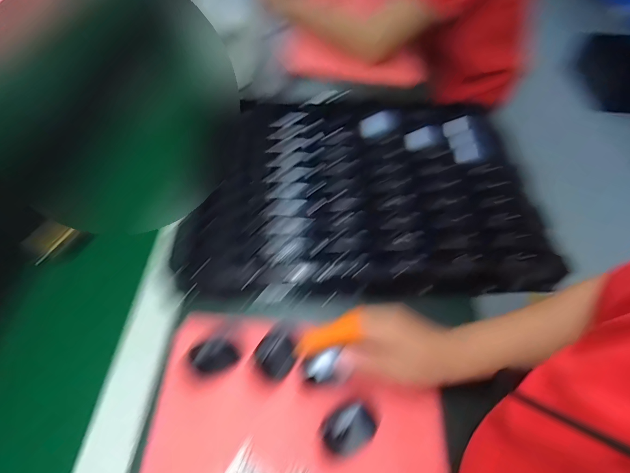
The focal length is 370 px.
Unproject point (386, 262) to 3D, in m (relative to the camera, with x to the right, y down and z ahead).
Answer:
(0.085, 0.031, 0.420)

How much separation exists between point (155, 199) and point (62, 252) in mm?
156

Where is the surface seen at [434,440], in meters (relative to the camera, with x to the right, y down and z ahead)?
(0.108, 0.182, 0.318)

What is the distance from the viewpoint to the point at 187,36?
55.4 centimetres

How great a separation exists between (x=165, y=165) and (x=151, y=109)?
0.088 metres

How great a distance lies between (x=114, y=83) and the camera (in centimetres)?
59.7

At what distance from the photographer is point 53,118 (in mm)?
594

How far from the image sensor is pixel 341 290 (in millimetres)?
425

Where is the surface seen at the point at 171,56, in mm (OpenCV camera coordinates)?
(-214, -272, 575)

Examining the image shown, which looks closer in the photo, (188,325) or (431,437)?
(431,437)

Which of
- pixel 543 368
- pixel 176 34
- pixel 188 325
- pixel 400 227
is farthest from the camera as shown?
pixel 176 34

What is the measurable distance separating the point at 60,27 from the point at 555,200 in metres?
1.947

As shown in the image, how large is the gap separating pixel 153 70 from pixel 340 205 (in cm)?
37.2

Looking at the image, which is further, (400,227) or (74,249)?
(74,249)

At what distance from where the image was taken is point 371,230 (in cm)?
44.9

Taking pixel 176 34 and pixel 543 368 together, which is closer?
pixel 543 368

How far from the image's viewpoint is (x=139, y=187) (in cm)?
63.5

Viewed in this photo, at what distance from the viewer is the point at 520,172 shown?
1.778 meters

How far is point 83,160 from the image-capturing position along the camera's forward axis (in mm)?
616

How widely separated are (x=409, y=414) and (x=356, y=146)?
35.5 centimetres

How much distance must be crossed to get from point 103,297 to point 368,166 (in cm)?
46.8

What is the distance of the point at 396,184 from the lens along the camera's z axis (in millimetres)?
504

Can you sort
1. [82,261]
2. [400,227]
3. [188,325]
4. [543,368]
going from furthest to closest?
[82,261] > [400,227] > [188,325] > [543,368]
